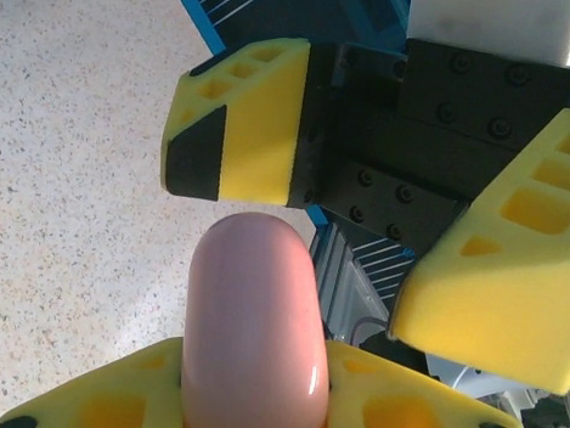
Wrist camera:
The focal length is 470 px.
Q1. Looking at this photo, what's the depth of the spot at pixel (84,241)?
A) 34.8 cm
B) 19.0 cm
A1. A)

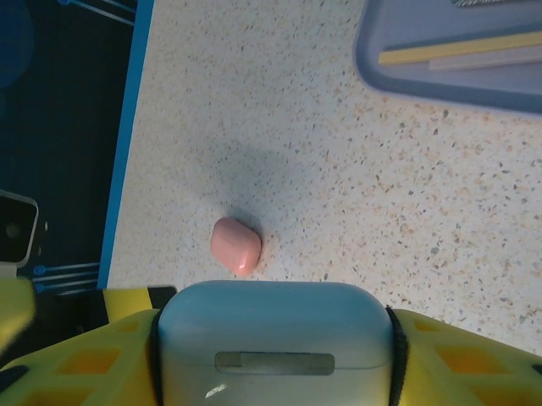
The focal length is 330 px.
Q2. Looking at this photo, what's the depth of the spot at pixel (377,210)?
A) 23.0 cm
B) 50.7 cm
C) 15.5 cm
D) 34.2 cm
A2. A)

